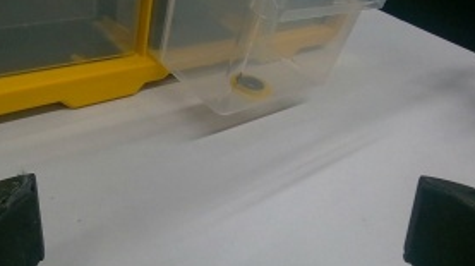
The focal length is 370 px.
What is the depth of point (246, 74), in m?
0.227
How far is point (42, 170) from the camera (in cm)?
20.7
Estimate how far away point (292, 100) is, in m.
0.317
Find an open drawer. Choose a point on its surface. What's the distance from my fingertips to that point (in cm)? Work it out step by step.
Where the fingertips would meet: pixel (222, 188), depth ≈ 11.4 cm
Open drawer: pixel (256, 35), depth ≈ 20.5 cm
Ahead = object depth - fingertip depth = 20.5 - 11.4 = 9.1 cm
Right of the fingertips ≈ 2.7 cm
Down from the fingertips ≈ -7.8 cm
Total distance = √(ahead² + right² + down²) = √(9.1² + 2.7² + (-7.8)²) = 12.3 cm
